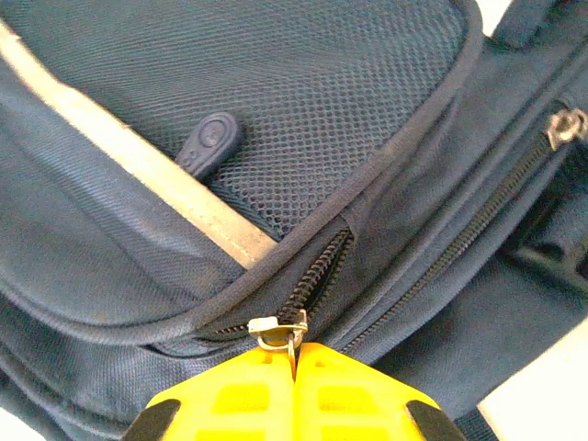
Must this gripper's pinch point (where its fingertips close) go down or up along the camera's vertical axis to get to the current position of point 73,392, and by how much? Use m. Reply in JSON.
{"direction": "down", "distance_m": 0.024}

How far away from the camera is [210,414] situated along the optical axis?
0.06m

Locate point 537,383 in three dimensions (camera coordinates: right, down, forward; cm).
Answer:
(11.4, 7.5, 16.8)

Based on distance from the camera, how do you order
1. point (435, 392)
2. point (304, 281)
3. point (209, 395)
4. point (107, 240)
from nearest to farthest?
point (209, 395)
point (304, 281)
point (107, 240)
point (435, 392)

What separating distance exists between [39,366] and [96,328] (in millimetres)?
53

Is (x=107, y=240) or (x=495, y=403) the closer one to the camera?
(x=107, y=240)

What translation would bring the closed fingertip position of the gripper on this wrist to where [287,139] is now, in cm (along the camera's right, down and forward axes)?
(-0.3, -6.1, 1.3)

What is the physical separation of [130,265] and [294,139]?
0.06m

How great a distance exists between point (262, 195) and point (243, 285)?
2.5 centimetres

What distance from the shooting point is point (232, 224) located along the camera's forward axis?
0.10 metres

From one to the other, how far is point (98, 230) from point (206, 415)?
8.2 cm

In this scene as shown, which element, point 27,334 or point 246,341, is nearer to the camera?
point 246,341

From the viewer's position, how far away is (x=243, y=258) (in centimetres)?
9.6

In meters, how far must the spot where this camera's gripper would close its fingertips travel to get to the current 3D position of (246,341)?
0.01

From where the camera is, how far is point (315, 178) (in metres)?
0.10

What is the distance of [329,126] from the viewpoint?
106 millimetres

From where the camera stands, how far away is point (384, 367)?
0.15 meters

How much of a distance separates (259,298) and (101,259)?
0.06 meters

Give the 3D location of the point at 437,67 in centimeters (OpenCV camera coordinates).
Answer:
(4.3, -4.6, 10.7)

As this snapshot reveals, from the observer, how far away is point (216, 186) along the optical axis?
0.10m

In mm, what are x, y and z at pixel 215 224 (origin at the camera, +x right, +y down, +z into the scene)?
(-22, 0, 100)

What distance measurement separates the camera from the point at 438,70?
106mm

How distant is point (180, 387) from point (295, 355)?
2.6 centimetres

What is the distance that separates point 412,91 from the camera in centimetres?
10.6

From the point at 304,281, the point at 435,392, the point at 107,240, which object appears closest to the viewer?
the point at 304,281

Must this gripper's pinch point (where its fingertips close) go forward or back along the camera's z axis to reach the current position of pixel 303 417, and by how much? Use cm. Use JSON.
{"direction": "back", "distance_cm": 3.4}

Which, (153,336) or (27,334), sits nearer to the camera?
(153,336)
